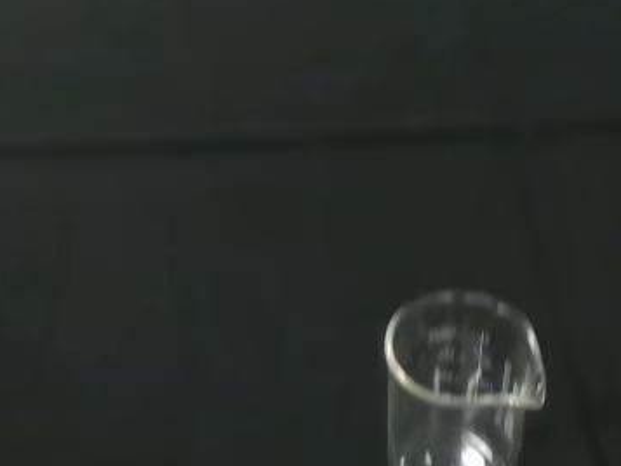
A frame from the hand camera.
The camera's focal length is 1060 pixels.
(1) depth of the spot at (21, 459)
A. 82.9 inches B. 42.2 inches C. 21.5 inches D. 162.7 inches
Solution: C
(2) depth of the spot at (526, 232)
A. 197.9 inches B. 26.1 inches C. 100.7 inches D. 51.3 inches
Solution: B
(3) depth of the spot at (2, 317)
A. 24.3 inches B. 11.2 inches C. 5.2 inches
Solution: A
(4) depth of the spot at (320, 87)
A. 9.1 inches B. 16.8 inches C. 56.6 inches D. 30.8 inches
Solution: D
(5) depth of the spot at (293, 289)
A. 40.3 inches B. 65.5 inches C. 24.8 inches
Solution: C
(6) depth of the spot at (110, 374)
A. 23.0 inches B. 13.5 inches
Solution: A
